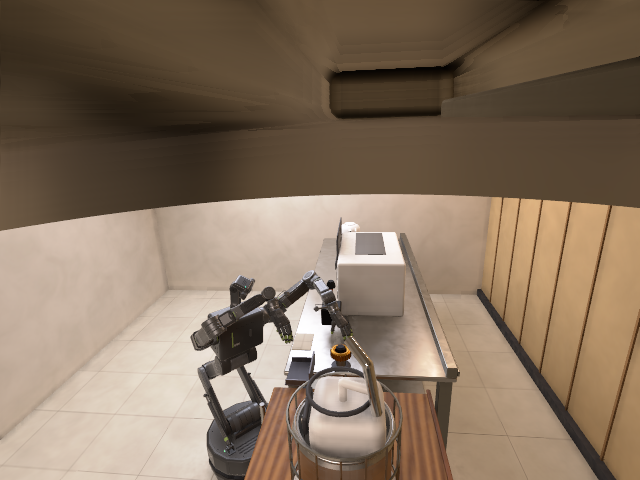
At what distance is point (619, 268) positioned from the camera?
2.163 meters

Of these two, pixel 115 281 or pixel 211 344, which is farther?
pixel 115 281

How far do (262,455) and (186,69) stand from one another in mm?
1670

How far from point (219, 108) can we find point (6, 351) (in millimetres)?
3562

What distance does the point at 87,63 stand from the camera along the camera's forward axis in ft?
0.448

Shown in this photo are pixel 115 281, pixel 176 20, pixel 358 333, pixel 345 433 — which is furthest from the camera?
pixel 115 281

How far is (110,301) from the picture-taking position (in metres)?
3.931

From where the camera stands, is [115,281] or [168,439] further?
[115,281]

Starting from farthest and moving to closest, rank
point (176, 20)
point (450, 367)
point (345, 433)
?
point (450, 367)
point (345, 433)
point (176, 20)

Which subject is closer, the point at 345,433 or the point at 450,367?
the point at 345,433

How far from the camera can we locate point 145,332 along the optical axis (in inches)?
160.75

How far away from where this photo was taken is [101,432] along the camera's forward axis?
276.4cm

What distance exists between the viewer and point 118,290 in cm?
406.1

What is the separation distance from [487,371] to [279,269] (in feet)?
8.820

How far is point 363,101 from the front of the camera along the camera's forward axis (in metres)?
1.317

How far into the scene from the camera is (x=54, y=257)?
3.211 meters

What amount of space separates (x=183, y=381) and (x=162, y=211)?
2.356 metres

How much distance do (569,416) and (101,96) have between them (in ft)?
11.227

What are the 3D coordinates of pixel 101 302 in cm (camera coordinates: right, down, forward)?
(-226.5, 64.8, 379.5)

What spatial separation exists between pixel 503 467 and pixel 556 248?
5.342ft

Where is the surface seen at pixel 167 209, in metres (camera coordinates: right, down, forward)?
(-1.976, -0.395, 4.743)

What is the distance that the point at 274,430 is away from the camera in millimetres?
1662

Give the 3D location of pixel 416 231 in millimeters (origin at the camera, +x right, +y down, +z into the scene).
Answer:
(1184, -104, 4491)
